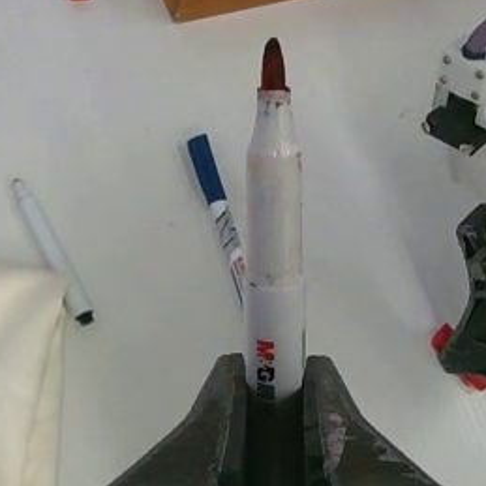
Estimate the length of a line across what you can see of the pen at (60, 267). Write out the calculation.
True size ≈ 8.4 cm
Edges: (16, 179), (88, 323)
Size in the image = √((88 - 16)² + (323 - 179)²) = 161 px
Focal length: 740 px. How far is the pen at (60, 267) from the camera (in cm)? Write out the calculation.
Depth = focal length × true size / size in the image = 740 × 8.4 / 161 = 38.6 cm
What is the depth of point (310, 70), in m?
0.446
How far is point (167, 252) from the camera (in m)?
0.387
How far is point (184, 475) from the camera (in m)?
0.087
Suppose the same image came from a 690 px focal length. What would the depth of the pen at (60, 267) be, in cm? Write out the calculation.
Depth = focal length × true size / size in the image = 690 × 8.4 / 161 = 36.0 cm
